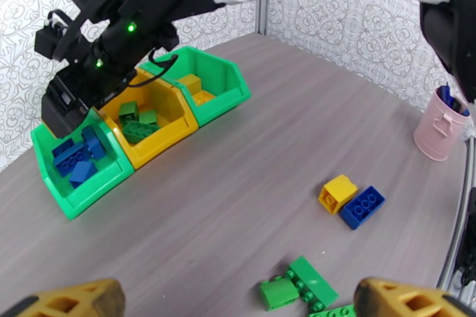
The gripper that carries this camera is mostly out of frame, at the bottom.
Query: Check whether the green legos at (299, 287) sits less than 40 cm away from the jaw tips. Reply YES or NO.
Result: YES
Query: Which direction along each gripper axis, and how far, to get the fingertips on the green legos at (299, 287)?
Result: right by 6.7 cm; down by 14.2 cm; forward by 11.0 cm
